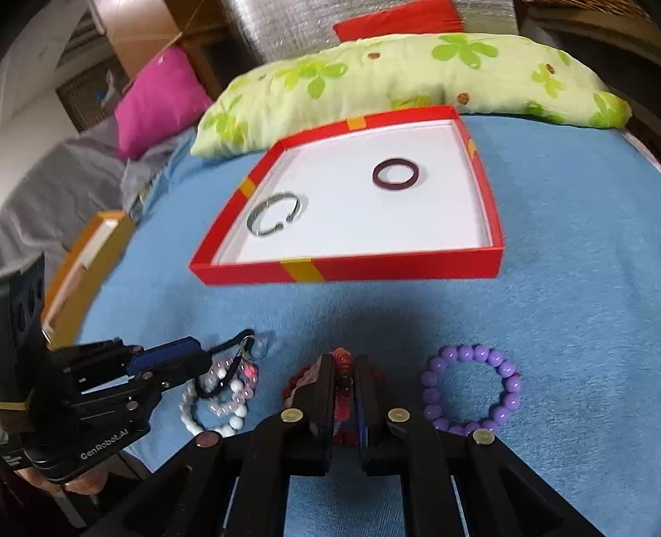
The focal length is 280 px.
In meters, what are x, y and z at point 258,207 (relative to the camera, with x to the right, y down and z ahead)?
(-0.084, -0.072, 0.309)

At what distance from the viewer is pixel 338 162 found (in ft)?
1.05

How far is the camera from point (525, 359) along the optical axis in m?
0.12

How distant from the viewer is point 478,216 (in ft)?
0.64

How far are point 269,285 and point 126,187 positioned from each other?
73.1cm

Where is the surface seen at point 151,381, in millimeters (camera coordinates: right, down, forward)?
(-105, 63, 124)

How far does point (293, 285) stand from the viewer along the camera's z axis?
22.1 cm

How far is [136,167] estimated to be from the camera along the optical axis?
0.64m

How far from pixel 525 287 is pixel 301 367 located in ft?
0.53

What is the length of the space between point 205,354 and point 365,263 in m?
0.12

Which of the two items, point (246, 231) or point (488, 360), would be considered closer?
point (488, 360)

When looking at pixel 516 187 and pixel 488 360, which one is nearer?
pixel 488 360

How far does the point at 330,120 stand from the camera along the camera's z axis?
40.1 centimetres

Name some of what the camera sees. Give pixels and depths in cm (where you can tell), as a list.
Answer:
- pink cushion (157,95): 63.7 cm
- orange box (85,261)
- silver bangle (273,214)
- red bead bracelet (342,360)
- red box (381,269): 18.2 cm
- dark red ring (396,174)

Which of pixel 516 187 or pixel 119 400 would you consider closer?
pixel 119 400

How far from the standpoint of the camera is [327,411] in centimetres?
7.5

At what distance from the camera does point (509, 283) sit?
0.512ft

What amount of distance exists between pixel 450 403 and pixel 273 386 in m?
0.11
